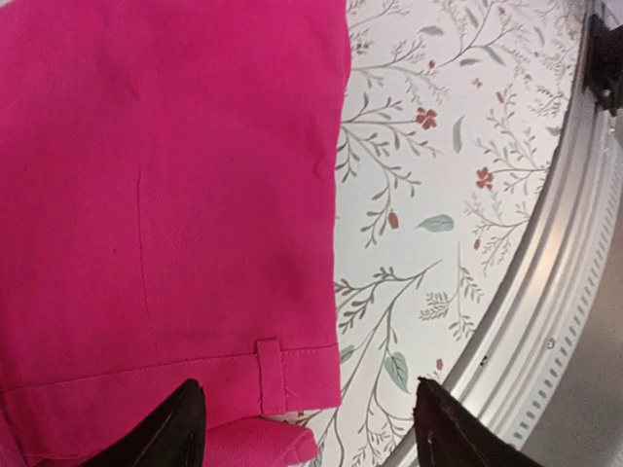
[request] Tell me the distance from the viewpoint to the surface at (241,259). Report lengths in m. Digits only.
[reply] 0.169
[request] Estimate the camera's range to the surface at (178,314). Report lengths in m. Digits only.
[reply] 0.156
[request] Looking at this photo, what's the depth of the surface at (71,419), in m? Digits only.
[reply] 0.121
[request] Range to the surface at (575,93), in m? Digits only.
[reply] 0.264
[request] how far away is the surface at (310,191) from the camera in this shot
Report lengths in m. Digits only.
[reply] 0.182
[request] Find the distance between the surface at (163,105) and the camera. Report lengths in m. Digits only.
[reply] 0.160
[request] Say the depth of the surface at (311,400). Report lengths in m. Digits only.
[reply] 0.169
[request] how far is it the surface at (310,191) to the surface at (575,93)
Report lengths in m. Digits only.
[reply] 0.333
